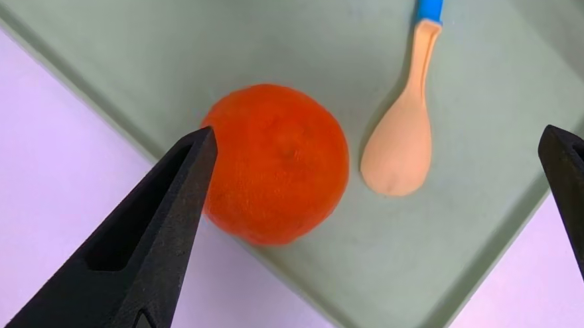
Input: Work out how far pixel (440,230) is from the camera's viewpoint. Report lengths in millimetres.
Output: Roughly 252 millimetres
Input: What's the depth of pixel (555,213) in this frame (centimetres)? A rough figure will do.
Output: Roughly 26 centimetres
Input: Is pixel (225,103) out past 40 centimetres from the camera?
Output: Nope
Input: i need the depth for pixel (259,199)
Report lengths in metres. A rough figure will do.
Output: Roughly 0.17 metres
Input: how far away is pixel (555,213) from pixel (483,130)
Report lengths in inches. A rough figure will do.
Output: Roughly 3 inches
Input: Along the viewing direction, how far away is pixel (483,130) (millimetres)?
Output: Roughly 259 millimetres
